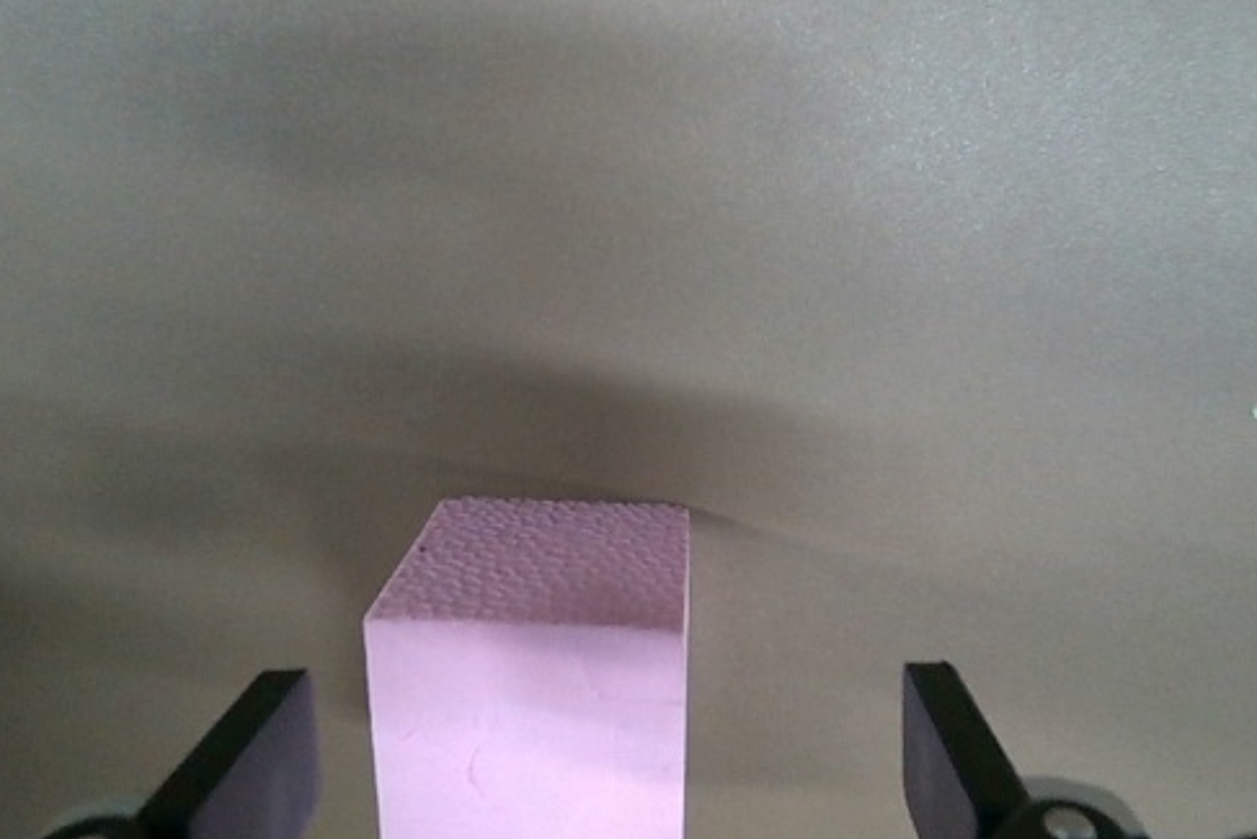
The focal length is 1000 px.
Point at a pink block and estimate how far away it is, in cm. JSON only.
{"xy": [530, 620], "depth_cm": 18.5}
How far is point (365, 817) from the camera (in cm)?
26.1
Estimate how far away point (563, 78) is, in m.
0.217
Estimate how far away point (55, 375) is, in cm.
23.4
